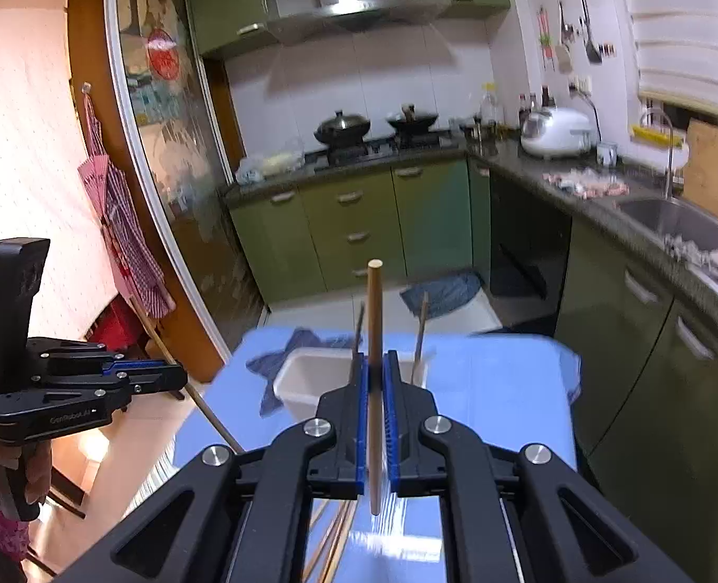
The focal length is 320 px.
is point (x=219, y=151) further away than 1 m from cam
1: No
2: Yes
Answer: 2
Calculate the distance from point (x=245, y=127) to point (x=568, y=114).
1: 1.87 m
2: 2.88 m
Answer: 1
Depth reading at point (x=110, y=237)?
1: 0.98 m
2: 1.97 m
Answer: 1
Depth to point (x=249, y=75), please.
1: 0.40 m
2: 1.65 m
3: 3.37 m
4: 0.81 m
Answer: 2
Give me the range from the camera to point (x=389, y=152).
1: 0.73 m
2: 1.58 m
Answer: 2
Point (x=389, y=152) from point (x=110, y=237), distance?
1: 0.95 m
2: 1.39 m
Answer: 2
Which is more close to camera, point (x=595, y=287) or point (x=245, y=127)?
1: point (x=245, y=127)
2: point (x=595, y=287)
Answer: 2
